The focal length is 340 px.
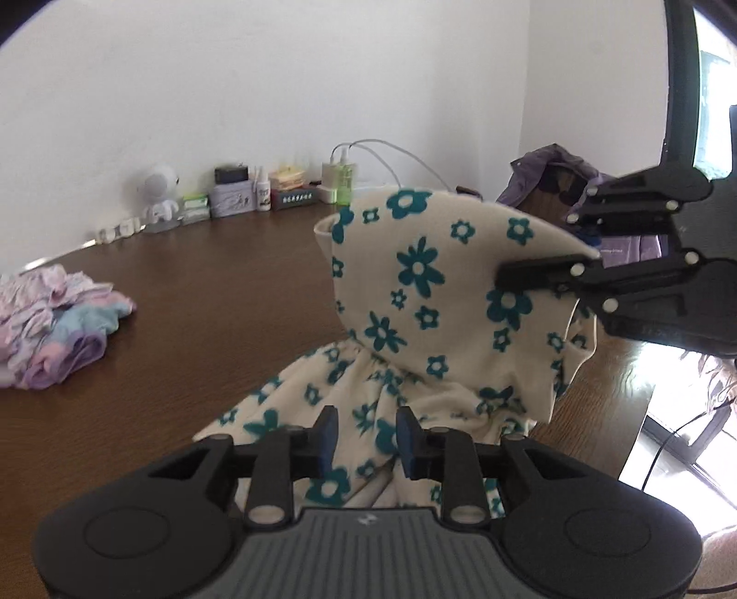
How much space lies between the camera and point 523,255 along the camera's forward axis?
6.77 inches

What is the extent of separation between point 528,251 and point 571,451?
139 mm

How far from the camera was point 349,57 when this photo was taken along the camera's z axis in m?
0.622

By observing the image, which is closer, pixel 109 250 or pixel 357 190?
pixel 109 250

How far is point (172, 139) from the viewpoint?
20.50 inches

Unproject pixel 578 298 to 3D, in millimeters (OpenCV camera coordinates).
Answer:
(106, -19, 149)

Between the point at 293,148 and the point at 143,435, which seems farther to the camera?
the point at 293,148

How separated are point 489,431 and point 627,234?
0.491 ft

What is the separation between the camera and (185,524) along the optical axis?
0.051m

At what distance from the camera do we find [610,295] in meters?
0.131

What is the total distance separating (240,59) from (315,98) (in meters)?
0.206

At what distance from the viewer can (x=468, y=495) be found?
0.066m

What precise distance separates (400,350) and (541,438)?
11.7 centimetres

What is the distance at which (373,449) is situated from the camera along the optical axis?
0.182 m

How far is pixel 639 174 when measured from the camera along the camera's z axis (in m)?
0.148

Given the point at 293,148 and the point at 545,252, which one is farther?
the point at 293,148

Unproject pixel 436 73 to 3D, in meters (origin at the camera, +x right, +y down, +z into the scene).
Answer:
(0.198, -0.756, 0.765)

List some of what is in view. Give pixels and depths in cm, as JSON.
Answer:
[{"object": "brown table", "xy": [184, 295], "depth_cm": 34.3}, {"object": "purple jacket", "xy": [530, 169], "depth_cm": 84.1}]
